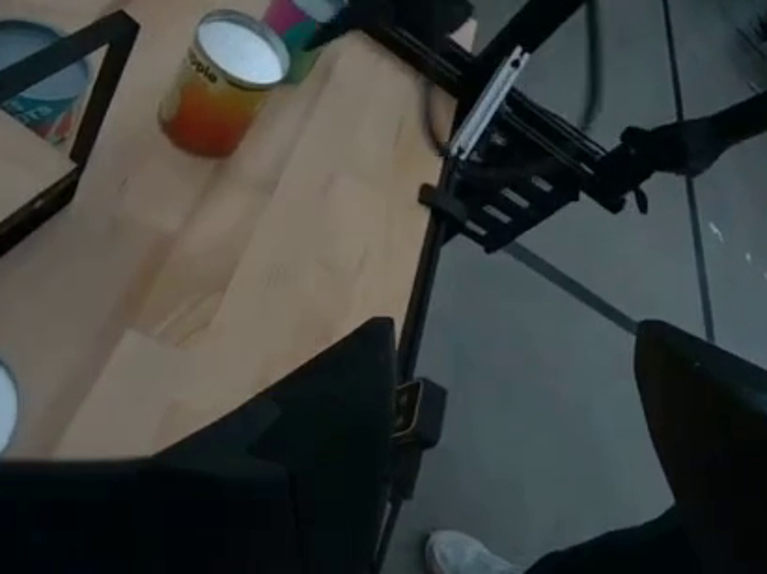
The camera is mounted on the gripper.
Query: If the teal-sided can @ <6, 40> started tipping sideways toward the orange-red can @ <237, 60>, which side of the teal-sided can @ <6, 40>, right or left as the camera sees it, would need a brace?
A. left
B. right
Result: B
Query: Were the teal-sided can @ <6, 40> swapped with the orange-red can @ <237, 60>, would the teal-sided can @ <6, 40> move toward the right side of the frame?
A. no
B. yes
Result: B
